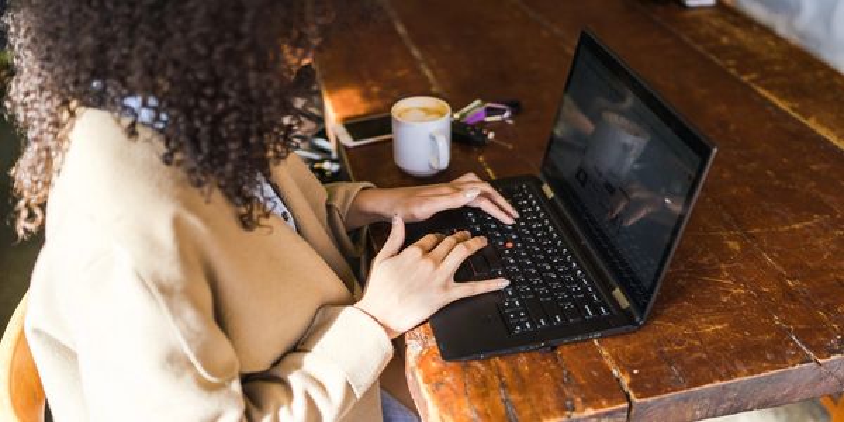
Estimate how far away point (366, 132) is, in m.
1.272
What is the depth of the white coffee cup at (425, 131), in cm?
113.3
